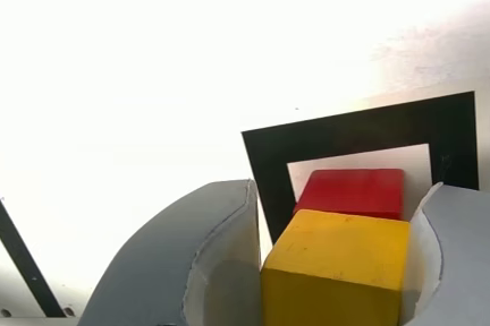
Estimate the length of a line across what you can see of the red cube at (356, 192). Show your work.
Physical size ≈ 4.0 cm
Edges: (303, 190), (402, 194)
Size in pixels = √((402 - 303)² + (194 - 190)²) = 99 px
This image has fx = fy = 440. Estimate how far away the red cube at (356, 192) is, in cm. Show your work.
Distance from the camera = focal length × physical size / size in pixels = 440 × 4.0 / 99 = 17.8 cm
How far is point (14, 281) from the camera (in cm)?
31.1
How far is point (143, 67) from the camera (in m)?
0.20
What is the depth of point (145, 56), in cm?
19.9
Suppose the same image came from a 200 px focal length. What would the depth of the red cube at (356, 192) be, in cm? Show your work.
Distance from the camera = focal length × physical size / size in pixels = 200 × 4.0 / 99 = 8.1 cm
